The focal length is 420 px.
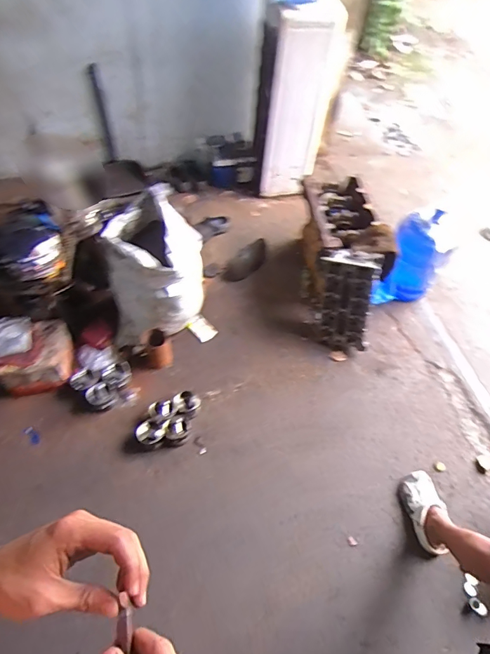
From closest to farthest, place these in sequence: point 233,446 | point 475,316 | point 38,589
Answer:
point 38,589
point 233,446
point 475,316

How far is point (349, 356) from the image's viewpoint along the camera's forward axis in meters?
1.835

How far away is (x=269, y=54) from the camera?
6.977 ft

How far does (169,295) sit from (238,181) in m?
1.160

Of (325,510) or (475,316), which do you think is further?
(475,316)

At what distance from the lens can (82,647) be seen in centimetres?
125.6

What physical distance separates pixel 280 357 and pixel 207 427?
0.444 m

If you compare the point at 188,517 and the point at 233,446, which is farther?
the point at 233,446

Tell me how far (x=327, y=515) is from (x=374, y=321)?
875mm

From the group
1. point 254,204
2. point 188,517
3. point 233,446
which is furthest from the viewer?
point 254,204

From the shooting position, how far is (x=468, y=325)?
1.970 m

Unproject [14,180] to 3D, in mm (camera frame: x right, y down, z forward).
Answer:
(-1229, -782, 2265)

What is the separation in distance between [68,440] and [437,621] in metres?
1.349

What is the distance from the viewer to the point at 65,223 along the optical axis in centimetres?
168.8

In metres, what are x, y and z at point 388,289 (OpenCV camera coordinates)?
(0.665, -0.176, 1.970)

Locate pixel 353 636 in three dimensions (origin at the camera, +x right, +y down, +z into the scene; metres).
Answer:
(0.318, 0.908, 1.245)

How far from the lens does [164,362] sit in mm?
1715

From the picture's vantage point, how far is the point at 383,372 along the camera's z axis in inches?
70.28

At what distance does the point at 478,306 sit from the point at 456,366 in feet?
1.476

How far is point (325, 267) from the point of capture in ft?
5.507

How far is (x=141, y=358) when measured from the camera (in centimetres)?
175.0

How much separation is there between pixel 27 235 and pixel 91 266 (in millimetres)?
342

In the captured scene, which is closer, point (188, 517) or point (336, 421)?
point (188, 517)
